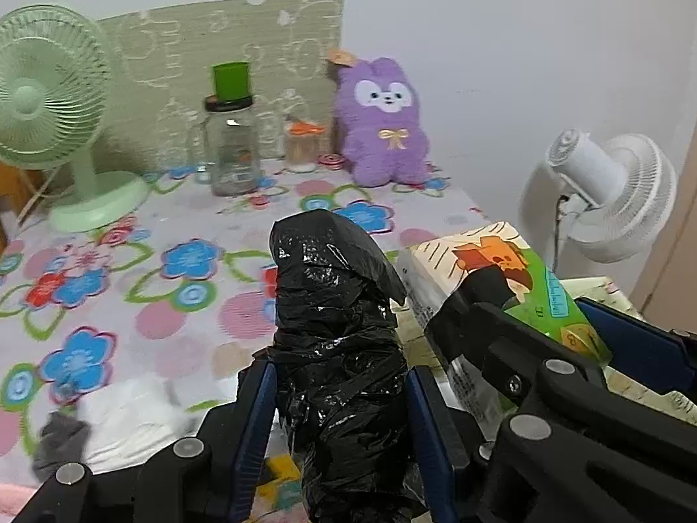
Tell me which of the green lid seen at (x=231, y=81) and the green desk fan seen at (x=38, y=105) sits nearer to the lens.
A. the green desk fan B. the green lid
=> A
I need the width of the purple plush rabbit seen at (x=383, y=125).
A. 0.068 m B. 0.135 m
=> B
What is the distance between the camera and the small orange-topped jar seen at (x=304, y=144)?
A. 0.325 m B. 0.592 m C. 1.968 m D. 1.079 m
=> B
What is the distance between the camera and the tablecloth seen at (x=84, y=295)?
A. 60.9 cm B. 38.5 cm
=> B
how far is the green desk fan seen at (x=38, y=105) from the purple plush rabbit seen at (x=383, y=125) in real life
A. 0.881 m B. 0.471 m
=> B
